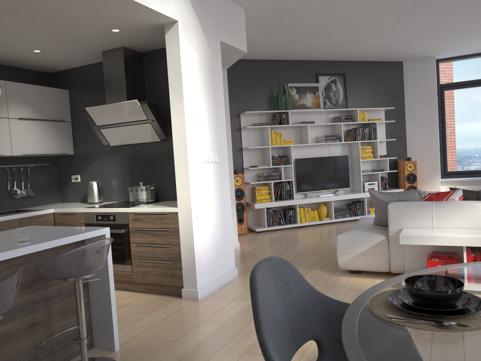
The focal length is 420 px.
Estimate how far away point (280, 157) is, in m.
7.364
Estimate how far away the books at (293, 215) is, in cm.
738.1
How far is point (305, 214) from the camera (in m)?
7.388
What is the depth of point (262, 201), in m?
7.272
